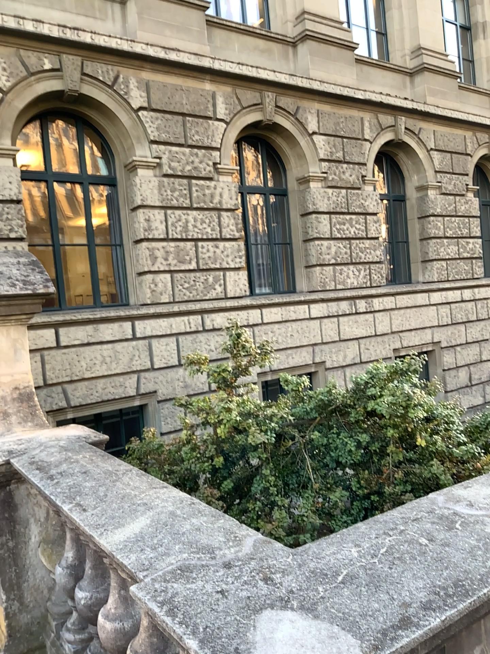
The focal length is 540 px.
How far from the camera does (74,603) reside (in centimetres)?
220

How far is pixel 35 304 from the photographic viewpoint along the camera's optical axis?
11.3 ft

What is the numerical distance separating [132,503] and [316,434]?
158 centimetres

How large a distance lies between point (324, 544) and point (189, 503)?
1.62 ft

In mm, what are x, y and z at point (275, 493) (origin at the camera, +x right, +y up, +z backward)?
(169, -921, -2896)

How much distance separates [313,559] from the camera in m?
1.25

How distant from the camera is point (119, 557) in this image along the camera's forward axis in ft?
4.60

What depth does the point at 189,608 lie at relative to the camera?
1.11 meters

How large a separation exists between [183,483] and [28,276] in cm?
163

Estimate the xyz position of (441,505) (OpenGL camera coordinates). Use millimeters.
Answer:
(543, -511, -1495)

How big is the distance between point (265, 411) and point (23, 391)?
1.55 metres

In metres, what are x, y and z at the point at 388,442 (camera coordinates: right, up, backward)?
(0.76, -0.64, -2.87)

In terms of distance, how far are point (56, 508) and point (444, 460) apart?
1939 mm

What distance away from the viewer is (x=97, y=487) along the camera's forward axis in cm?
188

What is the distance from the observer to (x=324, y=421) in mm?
3350

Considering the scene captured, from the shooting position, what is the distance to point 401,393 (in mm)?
2578

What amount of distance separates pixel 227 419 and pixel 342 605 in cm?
161

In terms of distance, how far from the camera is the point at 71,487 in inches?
75.9
